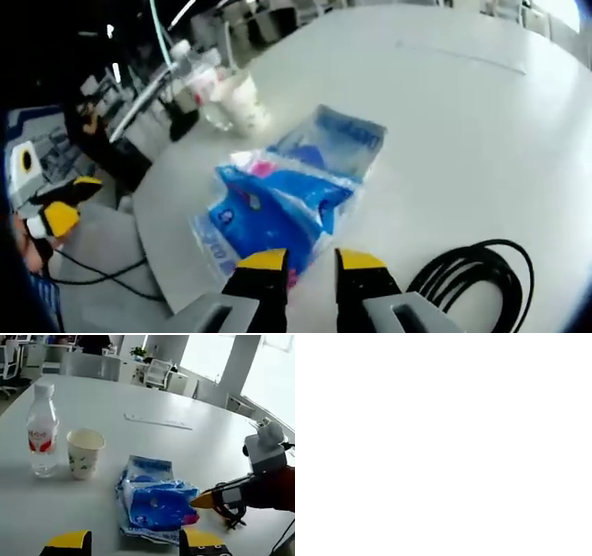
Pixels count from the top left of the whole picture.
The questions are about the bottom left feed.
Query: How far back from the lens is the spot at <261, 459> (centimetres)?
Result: About 22.3 centimetres.
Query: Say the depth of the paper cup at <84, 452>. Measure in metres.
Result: It's roughly 0.281 metres from the lens.
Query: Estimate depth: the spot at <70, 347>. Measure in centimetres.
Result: It's about 211.4 centimetres away.
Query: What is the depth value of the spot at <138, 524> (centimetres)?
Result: Somewhere near 25.3 centimetres.
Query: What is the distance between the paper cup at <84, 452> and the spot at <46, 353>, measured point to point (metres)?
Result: Approximately 2.621 metres.
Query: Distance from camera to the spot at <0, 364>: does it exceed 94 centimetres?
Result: yes
